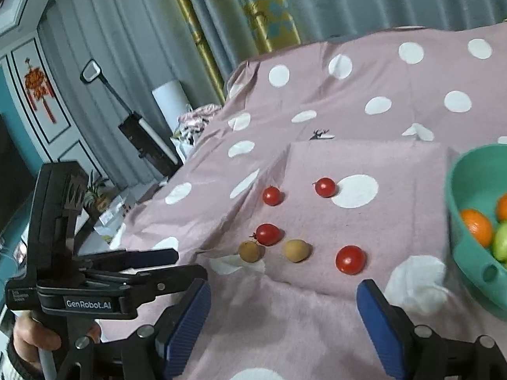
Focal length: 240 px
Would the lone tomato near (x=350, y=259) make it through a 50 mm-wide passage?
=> Yes.
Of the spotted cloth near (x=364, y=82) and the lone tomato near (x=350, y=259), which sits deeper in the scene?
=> spotted cloth
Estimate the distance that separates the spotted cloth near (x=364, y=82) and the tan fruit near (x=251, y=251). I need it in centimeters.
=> 52.5
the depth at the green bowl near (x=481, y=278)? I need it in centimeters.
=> 11.3
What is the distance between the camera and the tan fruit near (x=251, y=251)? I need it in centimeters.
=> 28.5
